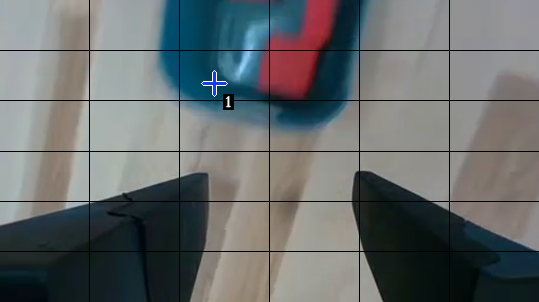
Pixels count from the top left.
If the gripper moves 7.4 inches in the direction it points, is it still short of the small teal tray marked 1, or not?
no
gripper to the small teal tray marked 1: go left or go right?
left
